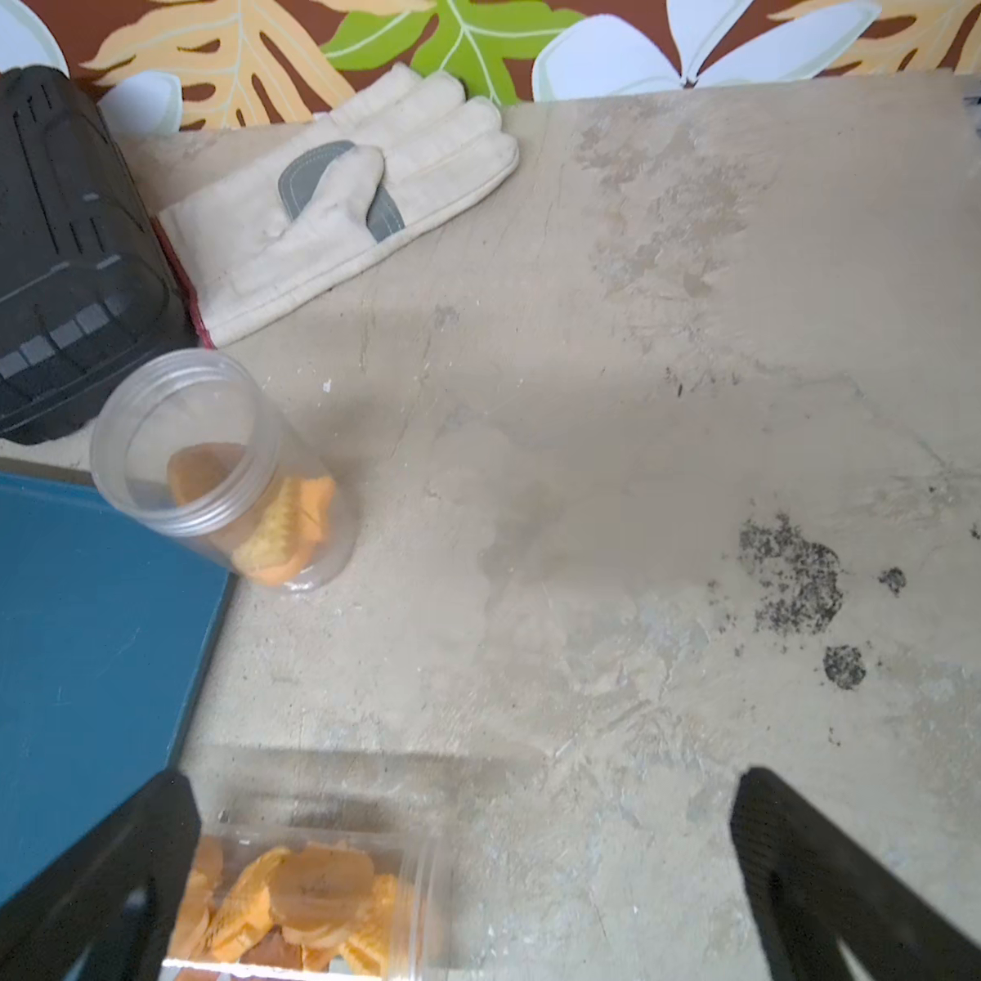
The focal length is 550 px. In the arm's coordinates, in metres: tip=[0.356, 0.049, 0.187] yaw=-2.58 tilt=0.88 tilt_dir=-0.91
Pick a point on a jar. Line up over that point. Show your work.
Jar: pixel (199, 461)
Spot straight below the gripper: (509, 766)
Gap right in the picture: about -0.117 m
Gap up in the picture: about 0.104 m
Picture right, in the arm's axes = (cos(yaw), sin(yaw)) = (cos(-2.58), sin(-2.58)) = (-0.846, -0.533)
Picture up, in the arm's axes = (-sin(yaw), cos(yaw)) = (0.533, -0.846)
Move = gap right * picture right + gap up * picture up = -0.117 * (-0.846, -0.533) + 0.104 * (0.533, -0.846) = (0.154, -0.026) m
Target = tip + move = (0.356, 0.049) + (0.154, -0.026) = (0.510, 0.023) m
Length of the move = sqrt(0.154^2 + (-0.026)^2) = 0.156 m
Lined up already (within 0.02 m)? 0.156 >= 0.02, so no
